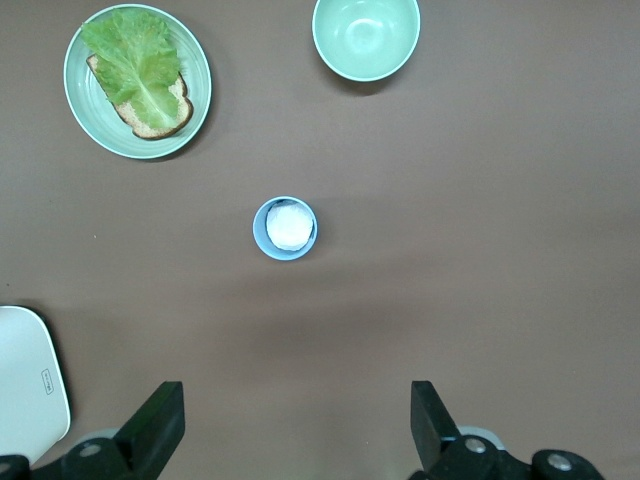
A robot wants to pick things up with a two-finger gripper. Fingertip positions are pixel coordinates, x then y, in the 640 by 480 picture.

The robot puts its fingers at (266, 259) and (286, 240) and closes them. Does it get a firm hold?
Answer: Yes

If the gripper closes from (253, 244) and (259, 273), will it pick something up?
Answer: No

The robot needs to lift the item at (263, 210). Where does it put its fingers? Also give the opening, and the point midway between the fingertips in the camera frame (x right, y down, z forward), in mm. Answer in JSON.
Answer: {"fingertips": [[257, 202], [273, 215]], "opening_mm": 30, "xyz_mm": [-84, -52, 561]}

